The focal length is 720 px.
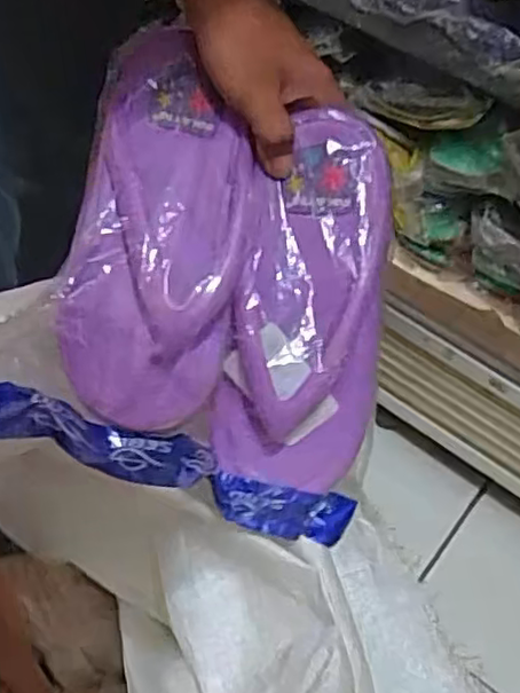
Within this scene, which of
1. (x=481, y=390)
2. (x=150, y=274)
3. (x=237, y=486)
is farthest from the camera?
(x=481, y=390)

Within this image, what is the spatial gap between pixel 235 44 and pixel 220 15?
2.0 centimetres

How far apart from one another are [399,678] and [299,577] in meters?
0.14

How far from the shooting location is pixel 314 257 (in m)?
0.47

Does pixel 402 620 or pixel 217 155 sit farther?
pixel 402 620

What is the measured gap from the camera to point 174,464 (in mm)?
448

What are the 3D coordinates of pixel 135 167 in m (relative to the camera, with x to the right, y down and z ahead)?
(-0.079, -0.111, 0.449)

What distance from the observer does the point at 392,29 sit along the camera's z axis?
0.79 m

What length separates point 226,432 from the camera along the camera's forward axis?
496mm

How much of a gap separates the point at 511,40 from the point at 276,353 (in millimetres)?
472

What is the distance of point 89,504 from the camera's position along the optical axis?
579 millimetres

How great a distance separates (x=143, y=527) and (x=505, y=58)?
569 mm

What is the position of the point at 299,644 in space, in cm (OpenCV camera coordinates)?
(2.7, 20.9, 49.8)

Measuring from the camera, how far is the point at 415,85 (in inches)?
32.32

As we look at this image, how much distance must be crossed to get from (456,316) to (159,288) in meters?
0.53

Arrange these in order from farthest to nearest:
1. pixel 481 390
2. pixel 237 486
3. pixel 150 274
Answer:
1. pixel 481 390
2. pixel 237 486
3. pixel 150 274

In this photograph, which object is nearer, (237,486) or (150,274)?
(150,274)

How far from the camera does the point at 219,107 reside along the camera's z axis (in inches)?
18.90

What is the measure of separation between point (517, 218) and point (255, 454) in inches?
18.82

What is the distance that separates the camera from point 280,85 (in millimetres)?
459

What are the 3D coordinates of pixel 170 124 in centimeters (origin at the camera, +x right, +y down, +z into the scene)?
(-6.0, -14.4, 47.2)

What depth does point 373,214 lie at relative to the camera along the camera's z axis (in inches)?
18.47

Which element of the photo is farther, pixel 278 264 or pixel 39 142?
pixel 39 142
